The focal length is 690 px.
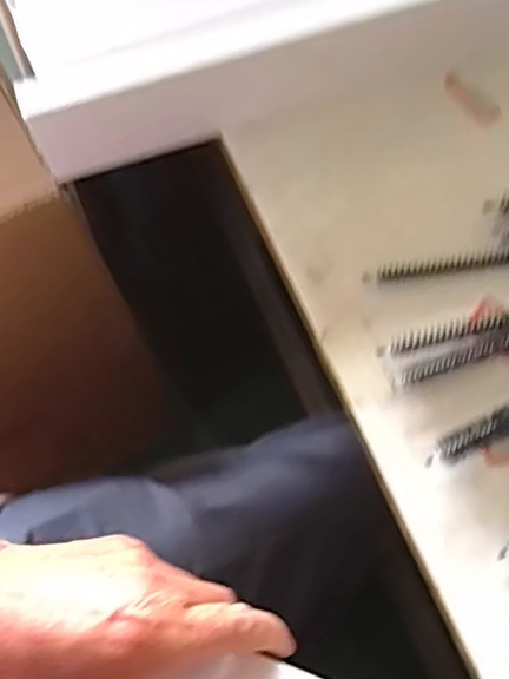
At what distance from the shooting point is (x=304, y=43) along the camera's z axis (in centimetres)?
36.0

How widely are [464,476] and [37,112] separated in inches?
10.33

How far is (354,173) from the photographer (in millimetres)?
382

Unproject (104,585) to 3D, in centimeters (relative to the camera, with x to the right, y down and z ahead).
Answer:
(-6.5, 10.6, 28.7)

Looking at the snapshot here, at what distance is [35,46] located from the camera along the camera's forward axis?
359mm

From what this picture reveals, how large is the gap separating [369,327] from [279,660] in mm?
170

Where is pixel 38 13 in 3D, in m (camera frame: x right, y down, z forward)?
(-0.103, -0.153, 0.366)

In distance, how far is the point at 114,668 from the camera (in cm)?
26.8

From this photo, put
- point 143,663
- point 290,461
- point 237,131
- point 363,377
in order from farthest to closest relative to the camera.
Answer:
point 290,461 > point 237,131 > point 363,377 > point 143,663

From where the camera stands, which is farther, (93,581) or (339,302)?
(339,302)

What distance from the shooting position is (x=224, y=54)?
0.353 m

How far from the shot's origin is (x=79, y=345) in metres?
0.734

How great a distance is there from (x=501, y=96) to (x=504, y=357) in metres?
0.149

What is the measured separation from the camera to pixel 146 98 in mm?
359

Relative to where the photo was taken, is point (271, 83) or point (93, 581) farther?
point (271, 83)

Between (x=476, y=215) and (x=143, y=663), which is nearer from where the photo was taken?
(x=143, y=663)

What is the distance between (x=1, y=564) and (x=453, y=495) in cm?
20.7

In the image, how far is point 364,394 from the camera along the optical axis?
0.340 meters

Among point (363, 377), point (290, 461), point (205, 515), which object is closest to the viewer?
point (363, 377)

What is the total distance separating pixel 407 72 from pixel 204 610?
0.296 metres

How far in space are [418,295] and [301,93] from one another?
12.3 centimetres

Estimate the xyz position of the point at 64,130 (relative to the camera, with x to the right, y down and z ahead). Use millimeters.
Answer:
(-92, -98, 359)

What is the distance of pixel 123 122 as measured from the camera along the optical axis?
367 millimetres
